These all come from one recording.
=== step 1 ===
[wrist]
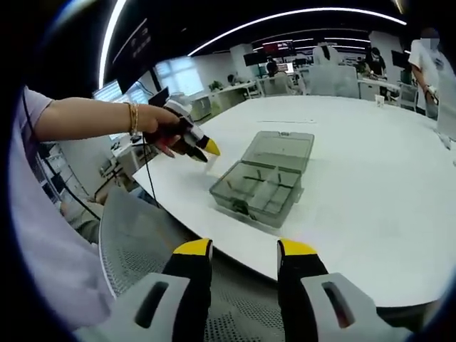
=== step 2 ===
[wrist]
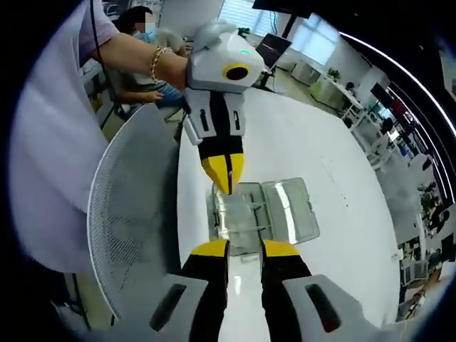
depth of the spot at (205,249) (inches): 3.5
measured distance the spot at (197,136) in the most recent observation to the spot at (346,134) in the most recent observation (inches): 45.6
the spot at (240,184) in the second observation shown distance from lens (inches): 13.9
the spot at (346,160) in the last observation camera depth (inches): 26.9
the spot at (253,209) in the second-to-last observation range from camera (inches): 9.9
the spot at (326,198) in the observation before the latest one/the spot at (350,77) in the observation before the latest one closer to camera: spot at (326,198) in the observation before the latest one
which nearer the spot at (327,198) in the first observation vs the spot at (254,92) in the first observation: spot at (327,198) in the first observation
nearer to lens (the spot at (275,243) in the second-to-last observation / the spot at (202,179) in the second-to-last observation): spot at (275,243) in the second-to-last observation
